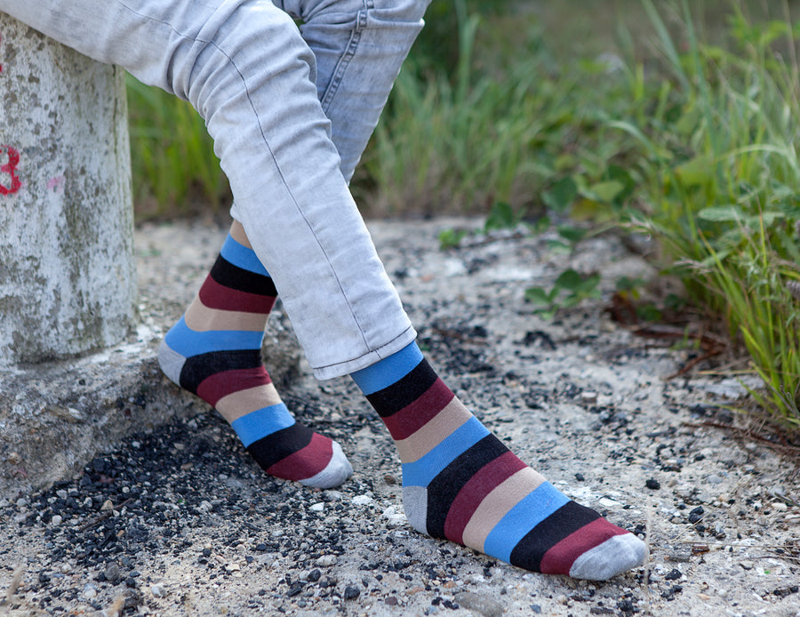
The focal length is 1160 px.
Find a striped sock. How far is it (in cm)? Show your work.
Position in the image: (484, 482)
Edge pixels: (351, 375), (607, 578)
Apparent span = sqrt((607 - 351)**2 + (578 - 375)**2) = 327 px
Physical span ~ 29.0 cm
Distance from the camera = focal length * physical span / apparent span = 1160 * 29.0 / 327 = 102.9 cm
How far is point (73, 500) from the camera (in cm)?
110.7
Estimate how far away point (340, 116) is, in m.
1.109
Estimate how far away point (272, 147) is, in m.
0.960
